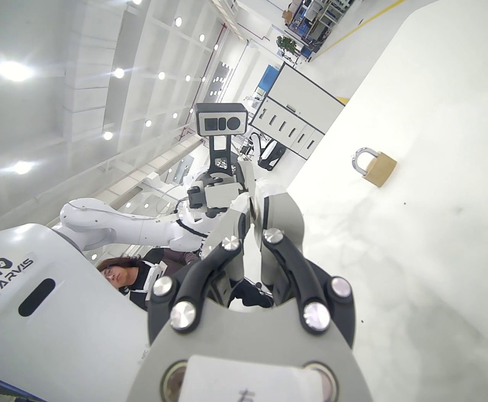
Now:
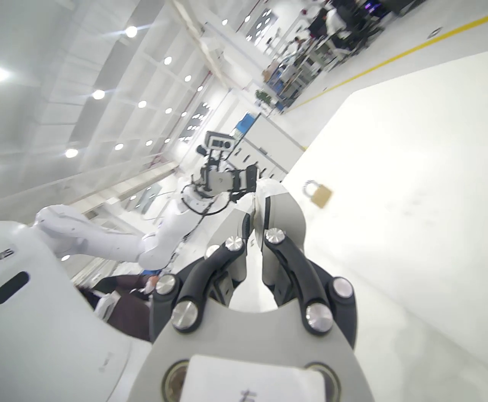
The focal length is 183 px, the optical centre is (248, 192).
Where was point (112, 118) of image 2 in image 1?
[136, 96]
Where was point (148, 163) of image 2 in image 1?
[178, 136]
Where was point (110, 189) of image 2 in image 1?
[149, 165]
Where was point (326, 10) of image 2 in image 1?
out of view
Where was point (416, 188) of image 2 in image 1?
out of view
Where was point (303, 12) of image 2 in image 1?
out of view
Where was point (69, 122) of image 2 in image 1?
[99, 105]
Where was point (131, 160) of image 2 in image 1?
[161, 135]
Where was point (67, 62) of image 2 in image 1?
[81, 45]
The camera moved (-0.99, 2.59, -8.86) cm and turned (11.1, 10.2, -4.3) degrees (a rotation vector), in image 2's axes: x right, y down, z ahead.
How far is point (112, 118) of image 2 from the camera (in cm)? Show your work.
Match in image 1: (136, 96)
Lens distortion: too large to triangulate
Depth by eye ≈ 371.9 cm
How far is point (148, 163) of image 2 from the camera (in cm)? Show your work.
Match in image 1: (178, 136)
Lens distortion: small
Without the rotation = (178, 136) rotated by (-11.1, -10.2, 4.3) degrees = (145, 164)
Parallax in x = 145 - 148 = -3 px, too small to triangulate
Depth by eye ≈ 611.9 cm
